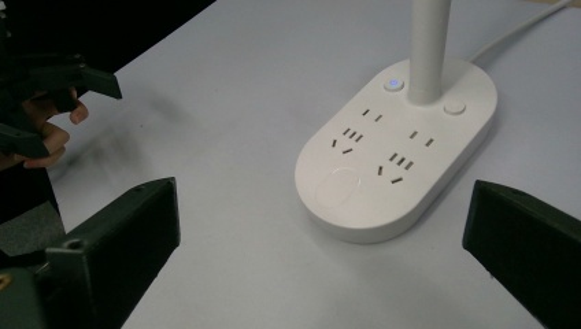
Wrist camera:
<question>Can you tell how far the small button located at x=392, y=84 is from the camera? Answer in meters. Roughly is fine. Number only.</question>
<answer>0.25</answer>
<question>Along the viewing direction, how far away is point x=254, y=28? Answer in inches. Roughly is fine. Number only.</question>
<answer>18</answer>
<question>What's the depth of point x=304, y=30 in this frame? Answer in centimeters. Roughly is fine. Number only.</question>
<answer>40</answer>
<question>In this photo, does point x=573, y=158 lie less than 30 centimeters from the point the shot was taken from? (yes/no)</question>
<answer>yes</answer>
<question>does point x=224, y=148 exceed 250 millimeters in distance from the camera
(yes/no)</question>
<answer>yes</answer>
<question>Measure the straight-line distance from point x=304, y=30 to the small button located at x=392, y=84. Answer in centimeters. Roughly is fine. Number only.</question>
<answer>20</answer>
